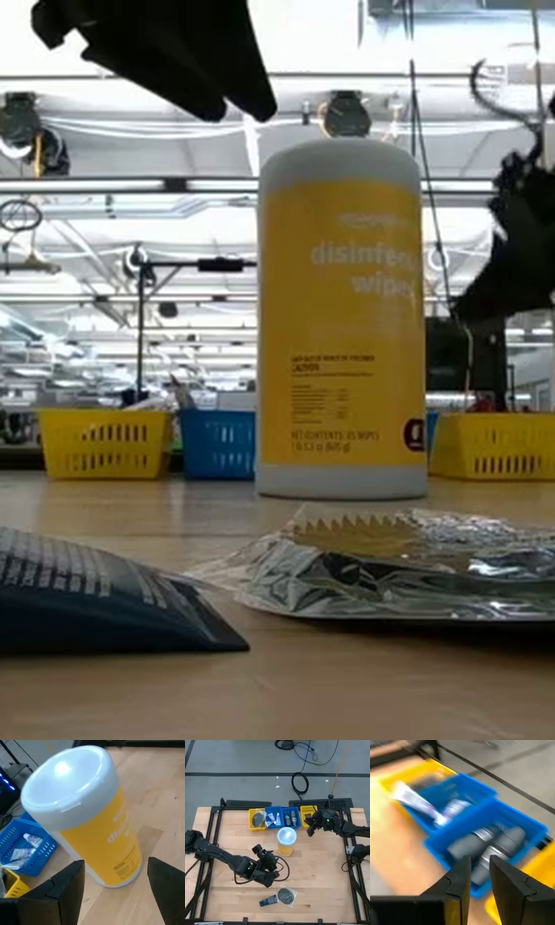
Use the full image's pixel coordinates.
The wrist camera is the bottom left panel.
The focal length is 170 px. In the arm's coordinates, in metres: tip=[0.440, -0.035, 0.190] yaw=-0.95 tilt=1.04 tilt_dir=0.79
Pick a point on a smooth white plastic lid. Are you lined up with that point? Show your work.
Smooth white plastic lid: pixel (69, 783)
Going straight down, the gripper lands at: (141, 921)
Offset right in the picture ≈ -0.035 m
Offset up in the picture ≈ 0.075 m
Picture right, in the arm's axes = (cos(yaw), sin(yaw)) = (cos(-0.95), sin(-0.95)) = (0.582, -0.813)
Picture up, in the arm's axes = (-sin(yaw), cos(yaw)) = (0.813, 0.582)
Move = offset right × picture right + offset up × picture up = -0.035 × (0.582, -0.813) + 0.075 × (0.813, 0.582) = (0.041, 0.072) m
Goal = tip + move = (0.440, -0.035) + (0.041, 0.072) = (0.481, 0.037) m
Length of the move = √(0.041² + 0.072²) = 0.083 m
Lined up (within 0.02 m)? 0.083 ≥ 0.02, so no
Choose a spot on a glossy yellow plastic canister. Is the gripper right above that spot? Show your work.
Glossy yellow plastic canister: pixel (98, 837)
Going straight down, the gripper lands at: (141, 921)
Offset right in the picture ≈ -0.025 m
Offset up in the picture ≈ 0.058 m
Picture right, in the arm's axes = (cos(yaw), sin(yaw)) = (cos(-0.95), sin(-0.95)) = (0.582, -0.813)
Picture up, in the arm's axes = (-sin(yaw), cos(yaw)) = (0.813, 0.582)
Move = offset right × picture right + offset up × picture up = -0.025 × (0.582, -0.813) + 0.058 × (0.813, 0.582) = (0.033, 0.054) m
Goal = tip + move = (0.440, -0.035) + (0.033, 0.054) = (0.473, 0.019) m
Length of the move = √(0.033² + 0.054²) = 0.063 m
Lined up (within 0.02 m)? 0.063 ≥ 0.02, so no
